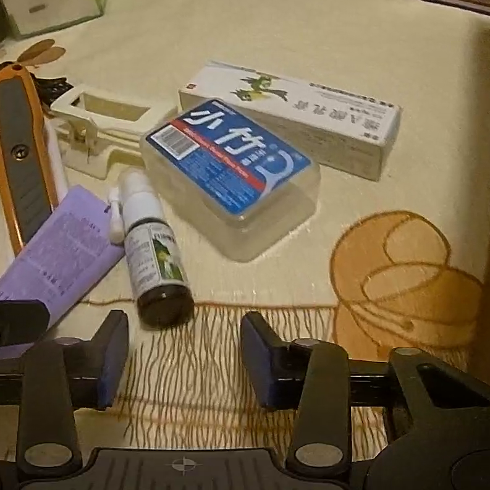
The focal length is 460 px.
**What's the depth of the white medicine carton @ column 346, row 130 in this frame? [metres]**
0.222 m.

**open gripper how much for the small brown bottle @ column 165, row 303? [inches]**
0.9 in.

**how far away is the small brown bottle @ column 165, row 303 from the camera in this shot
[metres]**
0.186 m.

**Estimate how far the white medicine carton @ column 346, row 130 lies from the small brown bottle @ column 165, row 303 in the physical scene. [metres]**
0.125 m.

